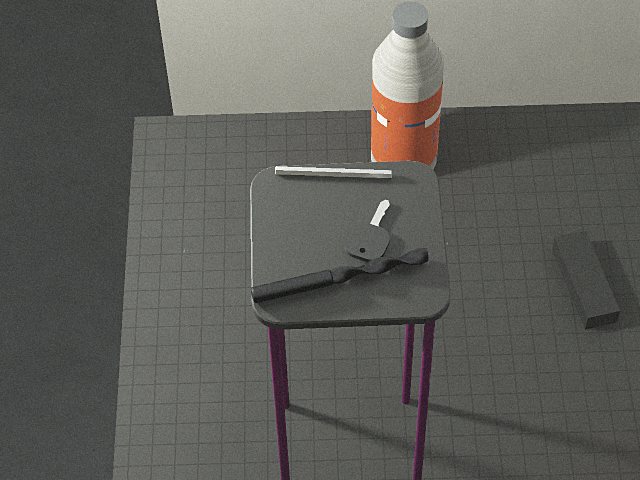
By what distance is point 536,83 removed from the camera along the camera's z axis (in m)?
1.920

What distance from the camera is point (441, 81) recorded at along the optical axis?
1309 mm

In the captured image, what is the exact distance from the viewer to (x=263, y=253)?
38.34 inches

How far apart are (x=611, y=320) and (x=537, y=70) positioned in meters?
0.663

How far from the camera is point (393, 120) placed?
4.350 ft

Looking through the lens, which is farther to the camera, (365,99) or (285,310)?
(365,99)

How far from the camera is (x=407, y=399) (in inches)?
49.48

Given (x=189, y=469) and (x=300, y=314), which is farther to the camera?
(x=189, y=469)

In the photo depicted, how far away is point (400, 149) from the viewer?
1.356 m

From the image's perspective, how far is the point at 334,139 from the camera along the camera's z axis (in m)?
1.428

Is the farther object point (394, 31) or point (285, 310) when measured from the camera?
point (394, 31)

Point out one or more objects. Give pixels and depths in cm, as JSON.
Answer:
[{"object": "key", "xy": [369, 237], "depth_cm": 97.6}, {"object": "block", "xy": [585, 280], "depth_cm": 130.9}]

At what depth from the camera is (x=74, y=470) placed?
2.090 metres

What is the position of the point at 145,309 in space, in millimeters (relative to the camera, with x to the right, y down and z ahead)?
(-154, 61, 1322)

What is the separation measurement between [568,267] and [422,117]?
18.4 cm

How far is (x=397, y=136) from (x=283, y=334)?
0.260m

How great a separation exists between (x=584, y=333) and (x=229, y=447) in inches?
12.69

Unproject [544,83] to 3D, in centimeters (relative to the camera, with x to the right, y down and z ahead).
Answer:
(28.7, -20.0, 192.1)
